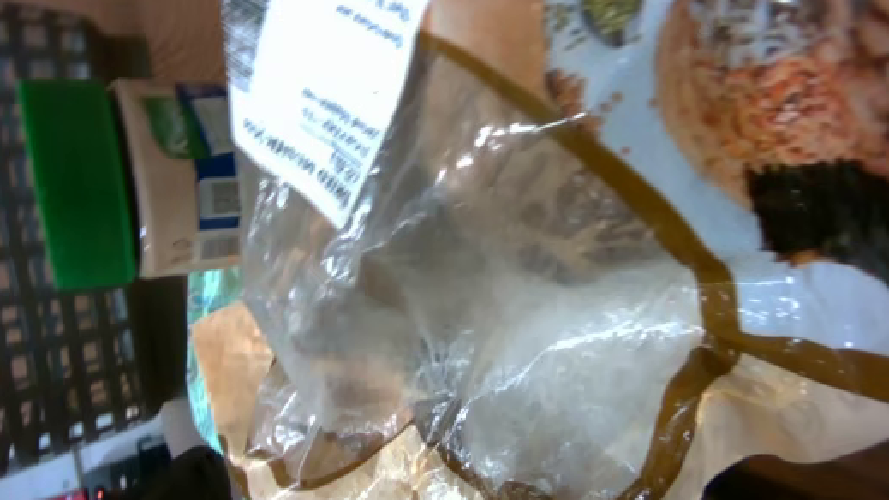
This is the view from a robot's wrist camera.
Q: If a text caption were centered exactly between the green ribbed cap @ (72, 132) and the barcode @ (216, 249), on which side of the caption would the barcode @ (216, 249) be: left or right?
A: right
Q: If something struck the green ribbed cap @ (72, 132) on its left as seen in the photo, would the green ribbed cap @ (72, 132) move toward the middle or the edge of the frame?
A: the middle
Q: For someone behind the camera facing the same way, is the barcode @ (216, 249) on their left-hand side?
A: yes
Q: Sweeping a ruler's edge bottom-to-top across the picture, which object does it meet first, the barcode @ (216, 249) or the green ribbed cap @ (72, 132)?
A: the barcode
